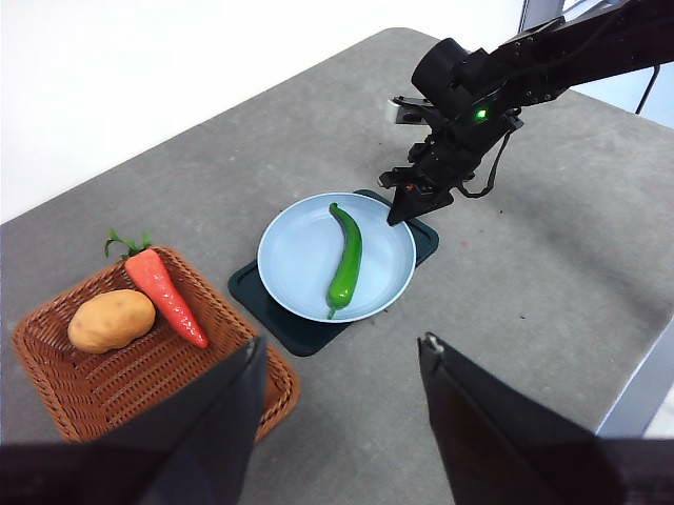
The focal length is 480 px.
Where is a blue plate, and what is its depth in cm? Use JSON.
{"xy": [300, 247], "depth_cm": 67.7}
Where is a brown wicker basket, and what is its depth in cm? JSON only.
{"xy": [92, 394], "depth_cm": 52.3}
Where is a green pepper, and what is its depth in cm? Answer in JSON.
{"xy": [342, 286], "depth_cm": 60.3}
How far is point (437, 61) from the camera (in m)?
0.493
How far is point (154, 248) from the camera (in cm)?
59.6
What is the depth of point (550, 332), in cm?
57.7
